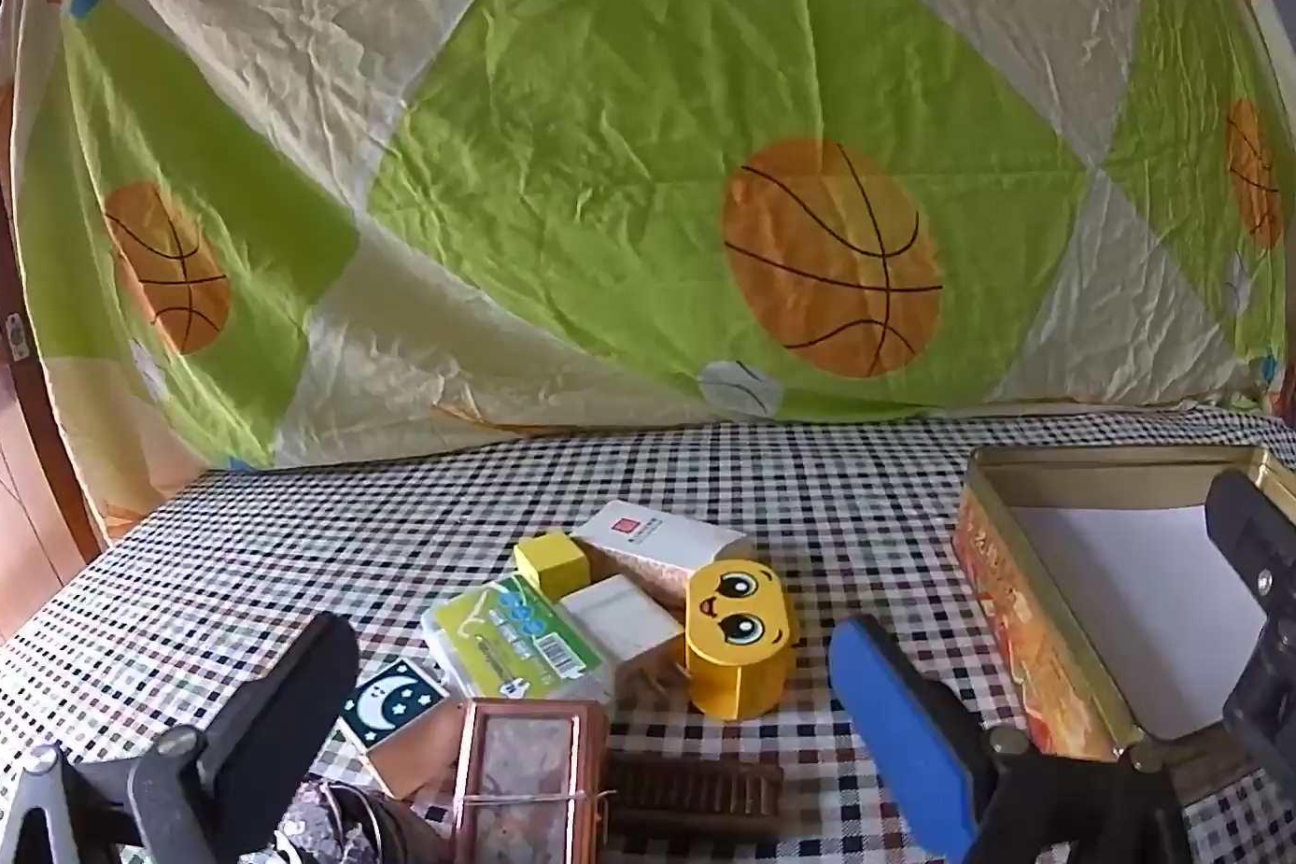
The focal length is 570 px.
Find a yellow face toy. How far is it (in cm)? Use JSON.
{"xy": [740, 629], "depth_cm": 19.4}
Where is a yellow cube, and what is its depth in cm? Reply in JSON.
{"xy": [549, 561], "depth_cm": 24.8}
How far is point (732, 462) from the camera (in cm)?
37.0
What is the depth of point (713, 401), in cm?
40.3
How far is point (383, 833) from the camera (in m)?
0.122
